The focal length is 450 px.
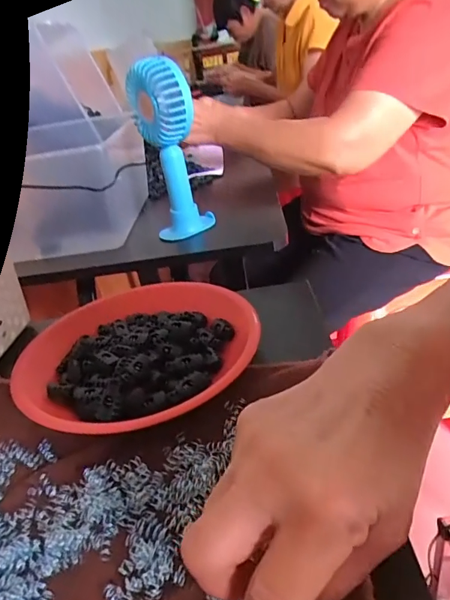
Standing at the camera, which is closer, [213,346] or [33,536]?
[33,536]

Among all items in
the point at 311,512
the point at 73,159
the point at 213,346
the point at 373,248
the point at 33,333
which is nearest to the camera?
the point at 311,512

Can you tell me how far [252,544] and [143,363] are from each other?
0.17 meters

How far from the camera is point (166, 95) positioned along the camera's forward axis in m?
0.53

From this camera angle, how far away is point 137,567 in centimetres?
22.4

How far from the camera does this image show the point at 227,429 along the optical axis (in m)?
0.29

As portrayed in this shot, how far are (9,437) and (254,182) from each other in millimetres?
635

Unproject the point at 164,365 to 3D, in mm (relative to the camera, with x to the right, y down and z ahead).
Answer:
(-46, 50, 337)

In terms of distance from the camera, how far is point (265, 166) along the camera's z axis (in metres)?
0.79

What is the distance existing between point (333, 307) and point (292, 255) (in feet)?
0.44

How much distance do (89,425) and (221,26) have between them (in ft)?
8.09

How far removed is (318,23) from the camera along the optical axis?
1226 millimetres

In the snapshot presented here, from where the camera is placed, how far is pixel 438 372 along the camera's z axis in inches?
8.13

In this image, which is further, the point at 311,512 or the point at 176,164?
the point at 176,164

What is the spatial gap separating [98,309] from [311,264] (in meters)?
0.56

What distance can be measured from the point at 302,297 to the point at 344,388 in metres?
0.24

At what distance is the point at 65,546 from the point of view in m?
0.24

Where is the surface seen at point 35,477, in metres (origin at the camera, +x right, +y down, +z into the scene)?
(-0.121, 0.113, 0.286)

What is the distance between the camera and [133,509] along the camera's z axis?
0.832 feet

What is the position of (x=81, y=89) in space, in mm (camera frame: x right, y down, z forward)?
(-328, -480, 1020)

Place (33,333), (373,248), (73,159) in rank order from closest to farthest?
(33,333)
(73,159)
(373,248)

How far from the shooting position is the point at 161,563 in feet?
0.73

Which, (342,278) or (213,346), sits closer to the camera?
(213,346)
